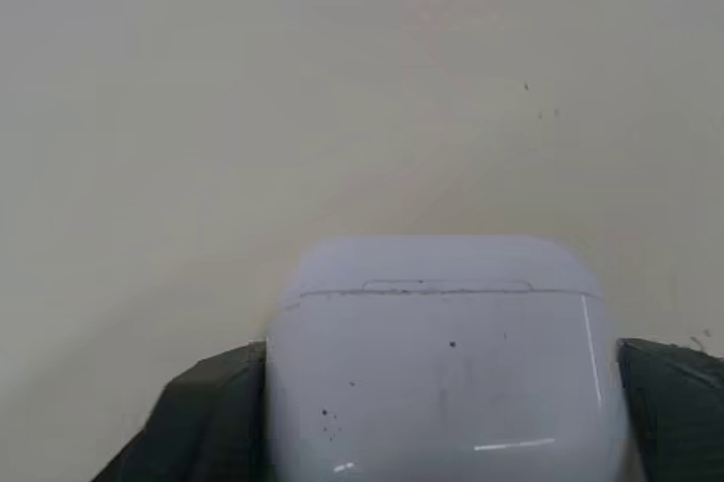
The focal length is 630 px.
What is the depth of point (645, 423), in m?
0.088
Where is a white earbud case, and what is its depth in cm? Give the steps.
Position in the image: (445, 383)
Edge pixels: (269, 386), (620, 378)
Span in pixels = √((620 − 269)² + (386 − 378)²) = 351 px
Actual span ≈ 4.9 cm
Distance = focal length × actual span / span in pixels = 630 × 4.9 / 351 = 8.8 cm
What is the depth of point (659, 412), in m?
0.084
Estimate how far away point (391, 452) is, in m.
0.079
